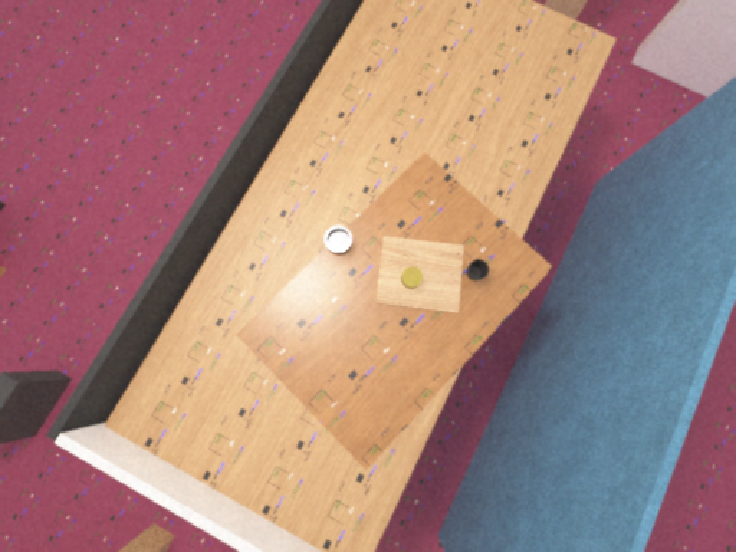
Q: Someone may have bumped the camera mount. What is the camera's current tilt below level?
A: 79°
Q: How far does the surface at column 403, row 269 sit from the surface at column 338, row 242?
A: 0.176 m
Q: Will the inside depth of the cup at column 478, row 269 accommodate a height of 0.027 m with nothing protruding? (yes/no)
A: yes
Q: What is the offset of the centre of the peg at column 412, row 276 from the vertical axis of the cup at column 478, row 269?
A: 0.159 m
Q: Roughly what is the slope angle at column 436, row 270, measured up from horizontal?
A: 0°
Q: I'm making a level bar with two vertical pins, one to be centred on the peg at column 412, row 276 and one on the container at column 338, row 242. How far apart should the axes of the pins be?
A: 0.201 m
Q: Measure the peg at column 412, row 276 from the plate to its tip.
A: 0.031 m
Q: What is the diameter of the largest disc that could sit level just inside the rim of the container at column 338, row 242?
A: 0.058 m
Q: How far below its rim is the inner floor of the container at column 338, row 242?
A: 0.038 m
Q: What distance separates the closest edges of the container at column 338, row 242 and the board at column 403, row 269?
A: 0.076 m
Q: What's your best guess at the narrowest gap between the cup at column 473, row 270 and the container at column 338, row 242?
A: 0.288 m
